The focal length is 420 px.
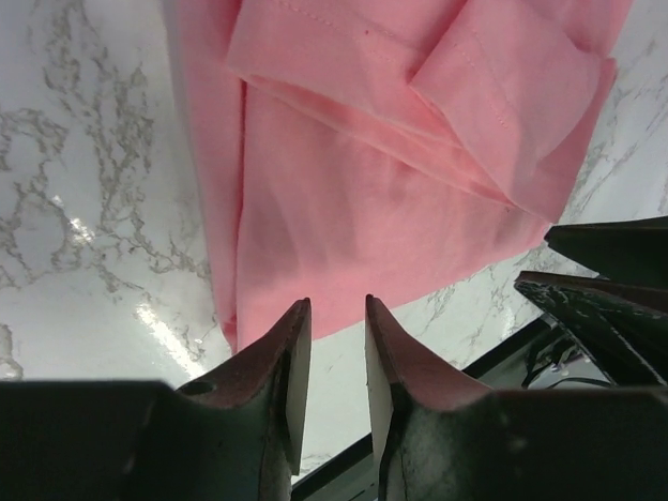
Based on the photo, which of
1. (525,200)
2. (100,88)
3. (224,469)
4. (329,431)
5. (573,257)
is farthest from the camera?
(329,431)

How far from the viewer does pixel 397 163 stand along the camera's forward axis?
0.158 m

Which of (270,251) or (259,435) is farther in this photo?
(270,251)

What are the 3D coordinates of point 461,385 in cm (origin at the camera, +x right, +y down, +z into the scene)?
(2.3, 2.5, 7.5)

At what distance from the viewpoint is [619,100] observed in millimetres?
247

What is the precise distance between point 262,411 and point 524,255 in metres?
0.283

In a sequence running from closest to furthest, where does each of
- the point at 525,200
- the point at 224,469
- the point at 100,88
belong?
1. the point at 224,469
2. the point at 100,88
3. the point at 525,200

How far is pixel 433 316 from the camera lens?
28.6 cm

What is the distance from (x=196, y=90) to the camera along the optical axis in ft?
0.404

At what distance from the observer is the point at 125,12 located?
0.349 ft

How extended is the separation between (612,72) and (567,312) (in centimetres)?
11.5

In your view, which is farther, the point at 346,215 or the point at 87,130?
the point at 346,215

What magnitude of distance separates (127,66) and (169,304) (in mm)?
89

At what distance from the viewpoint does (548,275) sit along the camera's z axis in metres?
0.202

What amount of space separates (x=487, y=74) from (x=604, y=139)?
0.593 feet

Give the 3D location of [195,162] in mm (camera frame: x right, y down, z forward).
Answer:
(-45, -29, 138)

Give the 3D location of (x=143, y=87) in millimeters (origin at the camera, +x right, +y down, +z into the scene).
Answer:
(-53, -46, 118)

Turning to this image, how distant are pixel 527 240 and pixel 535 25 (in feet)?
0.454

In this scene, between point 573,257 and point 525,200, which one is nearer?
point 525,200

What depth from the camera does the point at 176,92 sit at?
0.123 meters

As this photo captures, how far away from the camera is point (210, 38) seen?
0.380ft

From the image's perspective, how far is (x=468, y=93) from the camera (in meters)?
0.134
